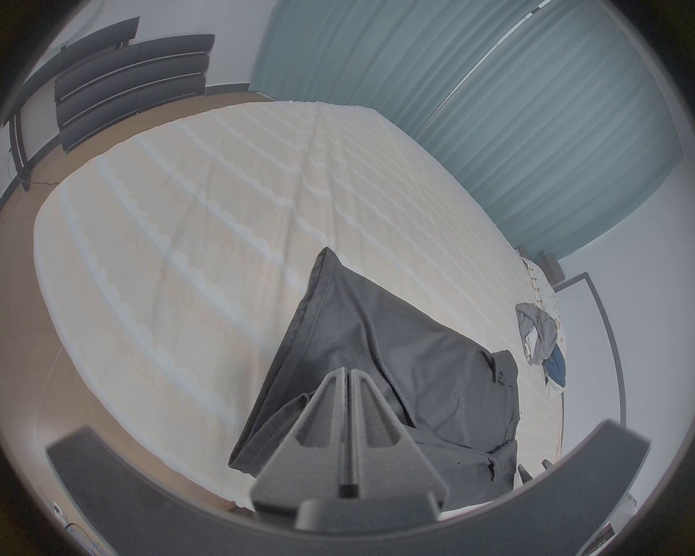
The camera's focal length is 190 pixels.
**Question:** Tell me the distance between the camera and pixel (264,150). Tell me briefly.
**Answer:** Estimated at 287 millimetres.

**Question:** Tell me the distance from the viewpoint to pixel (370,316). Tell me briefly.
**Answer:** Looks like 223 millimetres.

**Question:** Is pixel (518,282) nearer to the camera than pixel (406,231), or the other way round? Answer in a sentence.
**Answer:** Pixel (406,231) is nearer the lens.

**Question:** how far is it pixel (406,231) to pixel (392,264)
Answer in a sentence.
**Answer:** They're about 110 millimetres apart.

